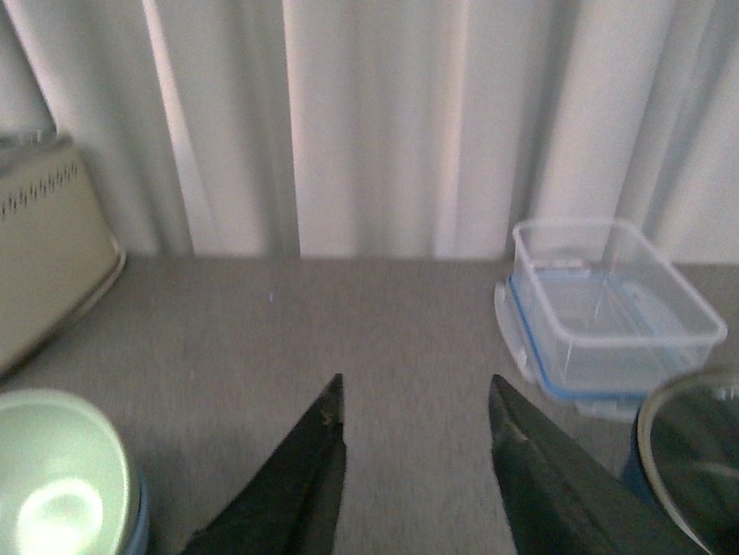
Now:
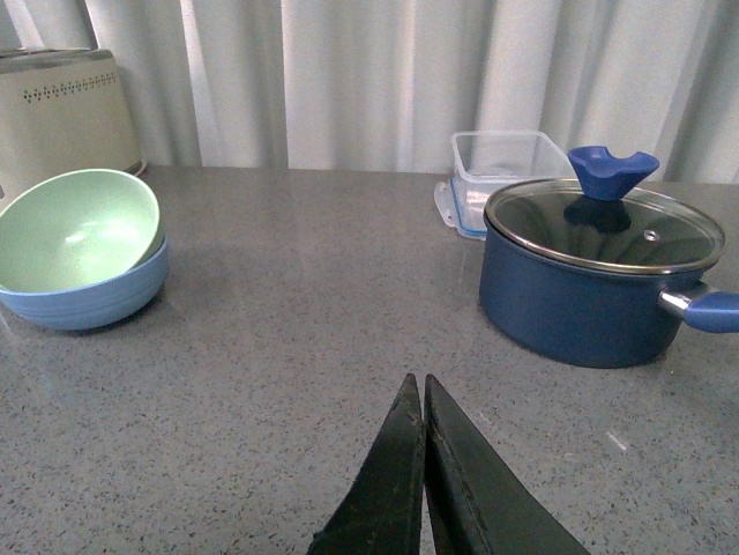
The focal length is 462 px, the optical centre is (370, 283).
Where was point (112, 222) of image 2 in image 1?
[64, 457]
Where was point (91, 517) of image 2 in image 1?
out of view
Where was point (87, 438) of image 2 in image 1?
out of view
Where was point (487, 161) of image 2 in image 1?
[551, 244]
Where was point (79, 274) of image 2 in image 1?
[12, 553]
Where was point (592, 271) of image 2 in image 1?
out of view
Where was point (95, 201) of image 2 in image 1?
[35, 432]
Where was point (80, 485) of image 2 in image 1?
out of view
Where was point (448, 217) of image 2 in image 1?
[522, 358]
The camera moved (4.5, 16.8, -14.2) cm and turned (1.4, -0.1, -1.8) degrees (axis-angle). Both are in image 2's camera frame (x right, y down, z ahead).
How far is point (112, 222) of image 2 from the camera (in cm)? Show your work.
Match in image 1: (64, 457)
Lens distortion: small
Without the rotation = (64, 457) rotated by (-1.4, 0.1, 1.8) degrees = (57, 460)
Shift in y = 460 - 222 = 238 px
Pixels from centre = 460 - 283 = 177 px
Depth = (focal length * move down - pixels from centre * move ahead) / shift = (462 * 16.8 - 177 * (-14.2)) / 238 = (7761.6 - (-2513.4)) / 238 = 10275 / 238 = 43.2 cm
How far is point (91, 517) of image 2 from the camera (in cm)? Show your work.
Match in image 1: out of view, so can't triangulate
Estimated depth: about 24.2 cm
